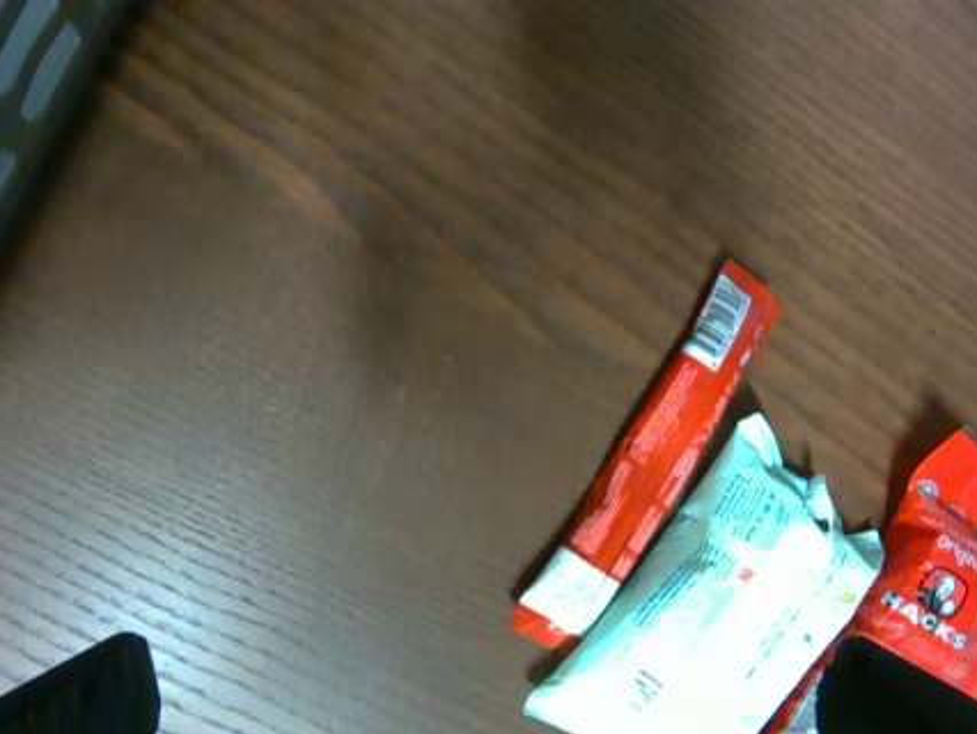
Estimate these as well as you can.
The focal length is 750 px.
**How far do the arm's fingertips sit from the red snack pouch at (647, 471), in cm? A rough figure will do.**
18

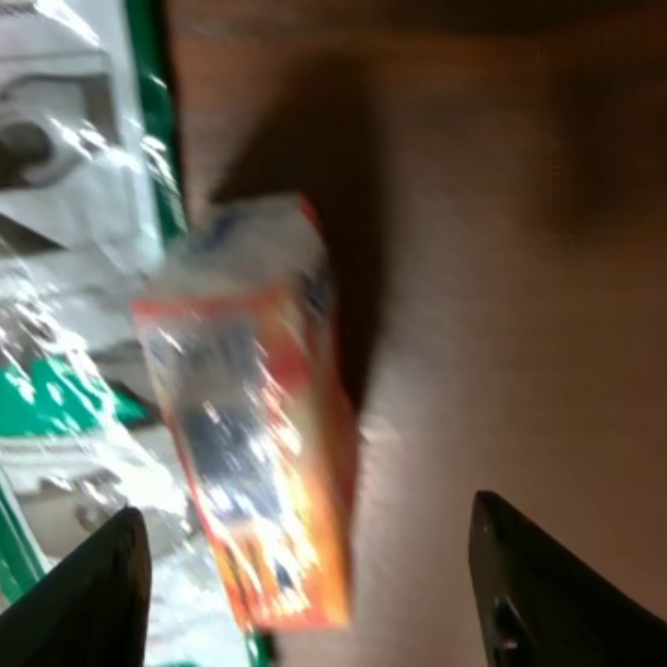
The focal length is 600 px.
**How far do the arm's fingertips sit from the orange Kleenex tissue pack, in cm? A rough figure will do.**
4

